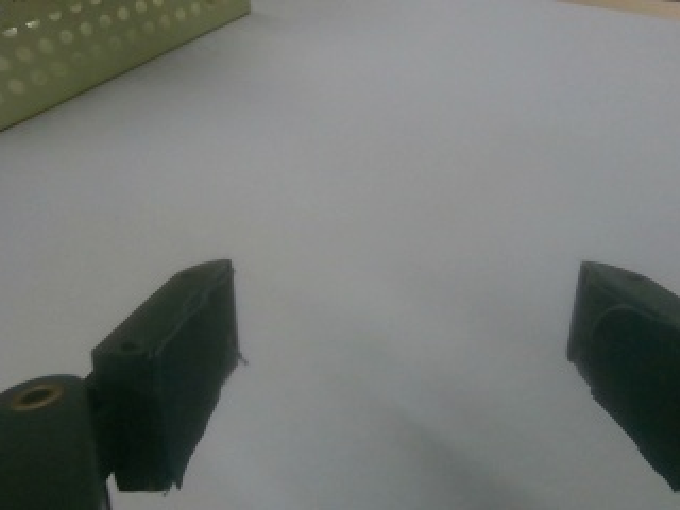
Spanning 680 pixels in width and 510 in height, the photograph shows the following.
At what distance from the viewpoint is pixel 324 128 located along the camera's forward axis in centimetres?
27.8

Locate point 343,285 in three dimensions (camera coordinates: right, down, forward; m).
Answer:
(0.002, 0.013, 0.193)

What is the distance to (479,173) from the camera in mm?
232

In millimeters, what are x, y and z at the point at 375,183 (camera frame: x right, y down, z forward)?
(18, -36, 236)

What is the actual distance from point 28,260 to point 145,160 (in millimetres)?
84

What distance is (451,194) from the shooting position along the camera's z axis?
0.732 ft

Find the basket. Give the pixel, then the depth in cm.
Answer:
[47,52], 32.1 cm

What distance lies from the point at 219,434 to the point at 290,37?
326mm

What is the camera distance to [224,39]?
1.279 ft

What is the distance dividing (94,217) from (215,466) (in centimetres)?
15.7

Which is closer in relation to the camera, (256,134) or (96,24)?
(256,134)

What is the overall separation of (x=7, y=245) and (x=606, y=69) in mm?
360

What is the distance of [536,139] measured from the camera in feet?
0.804

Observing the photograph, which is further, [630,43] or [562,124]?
[630,43]

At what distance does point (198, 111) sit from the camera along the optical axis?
0.310 metres

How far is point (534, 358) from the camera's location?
0.523 ft

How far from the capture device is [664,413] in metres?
0.068

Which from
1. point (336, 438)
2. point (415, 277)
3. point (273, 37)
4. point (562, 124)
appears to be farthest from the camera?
point (273, 37)
